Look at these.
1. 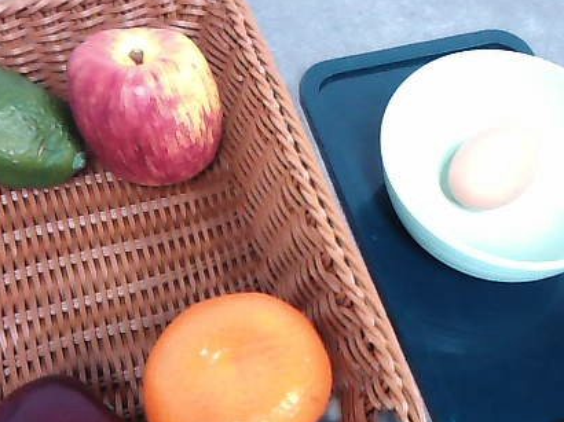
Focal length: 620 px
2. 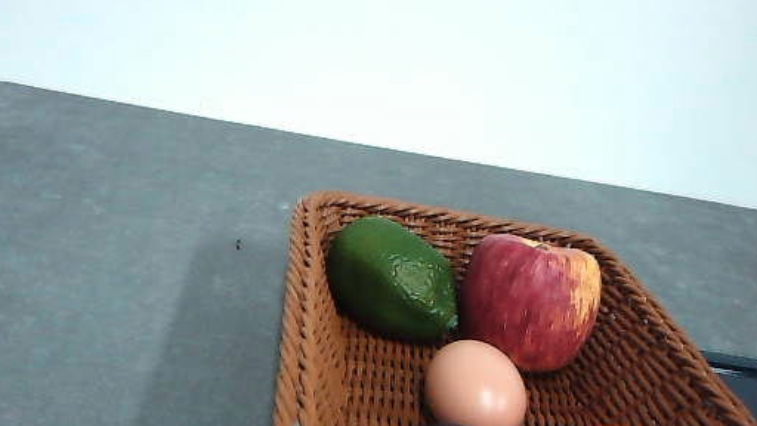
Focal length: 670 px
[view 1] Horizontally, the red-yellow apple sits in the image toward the left.
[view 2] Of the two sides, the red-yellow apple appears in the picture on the right.
